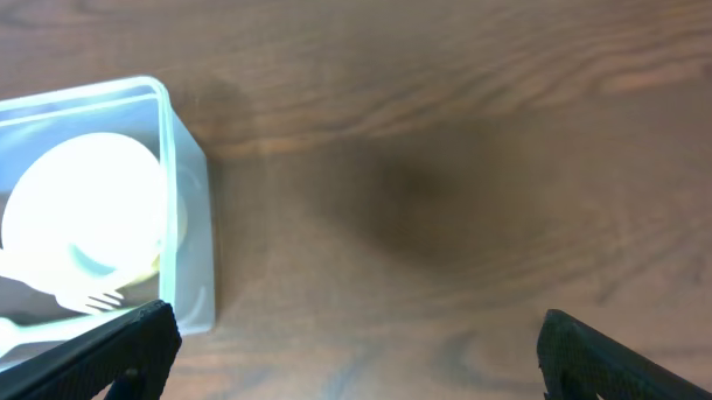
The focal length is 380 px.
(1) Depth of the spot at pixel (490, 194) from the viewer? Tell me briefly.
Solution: The depth is 33 cm.
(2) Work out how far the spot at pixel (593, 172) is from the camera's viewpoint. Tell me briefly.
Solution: Roughly 33 cm from the viewpoint.
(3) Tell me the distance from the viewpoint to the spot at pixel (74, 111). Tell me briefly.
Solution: I'd say 27 cm.
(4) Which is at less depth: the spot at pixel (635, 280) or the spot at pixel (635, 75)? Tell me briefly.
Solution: The spot at pixel (635, 280) sits closer.
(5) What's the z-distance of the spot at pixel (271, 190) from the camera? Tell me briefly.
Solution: The depth is 34 cm.
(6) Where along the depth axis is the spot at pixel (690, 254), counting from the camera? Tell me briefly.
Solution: Roughly 30 cm.
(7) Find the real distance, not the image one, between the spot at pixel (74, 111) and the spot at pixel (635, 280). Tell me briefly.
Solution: roughly 44 cm
